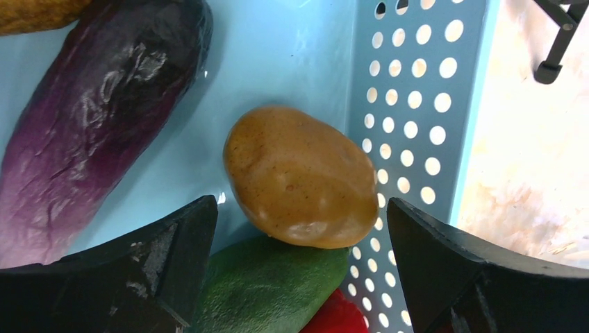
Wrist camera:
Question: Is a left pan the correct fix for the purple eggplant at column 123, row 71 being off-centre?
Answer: yes

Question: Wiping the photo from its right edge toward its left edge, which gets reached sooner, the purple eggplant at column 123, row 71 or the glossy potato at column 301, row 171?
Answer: the glossy potato

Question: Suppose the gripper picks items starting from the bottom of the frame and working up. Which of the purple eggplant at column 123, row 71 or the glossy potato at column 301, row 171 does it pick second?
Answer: the purple eggplant

